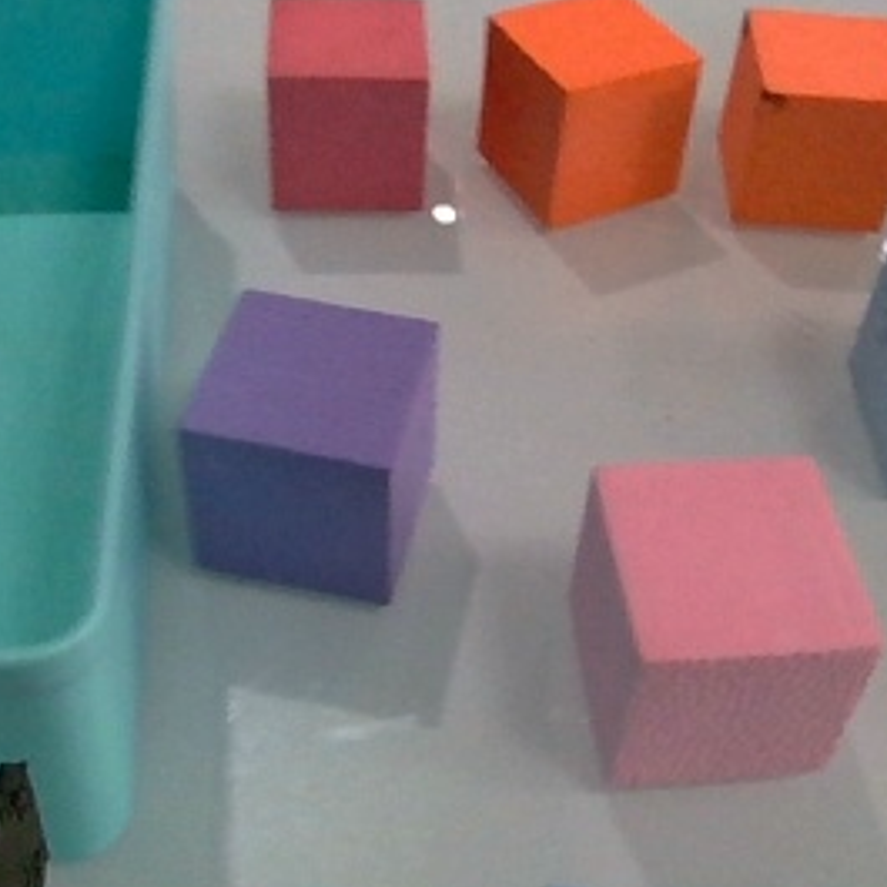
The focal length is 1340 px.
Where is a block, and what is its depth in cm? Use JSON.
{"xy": [721, 614], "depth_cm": 31.5}
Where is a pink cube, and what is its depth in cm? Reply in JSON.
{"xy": [343, 55], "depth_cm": 48.1}
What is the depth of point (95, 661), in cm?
26.3
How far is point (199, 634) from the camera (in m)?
0.382
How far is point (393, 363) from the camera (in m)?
0.368
